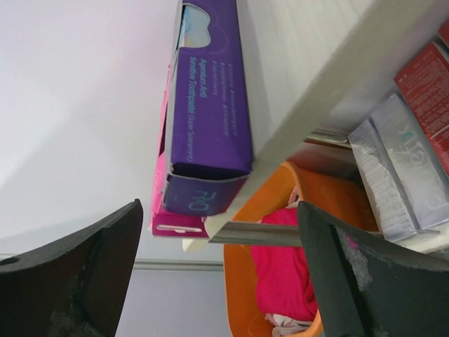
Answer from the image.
Distance from the end of the fingers to the orange basket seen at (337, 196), please. Reply in plain English.
0.356 metres.
How far does the purple box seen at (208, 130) sit from the gripper fingertips? Reply in plain English.
roughly 0.043 metres
